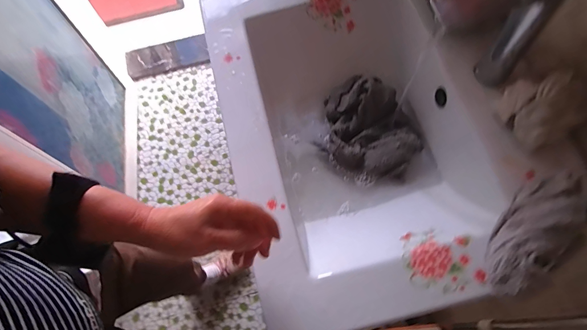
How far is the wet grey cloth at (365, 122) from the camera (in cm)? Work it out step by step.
Endpoints: (371, 76), (371, 182)
Physical span ≈ 18.5 cm
Span in the image = 182 - 76 = 106 px
Focal length ≈ 320 px
Distance = focal length * physical span / span in the image = 320 * 18.5 / 106 = 55.8 cm
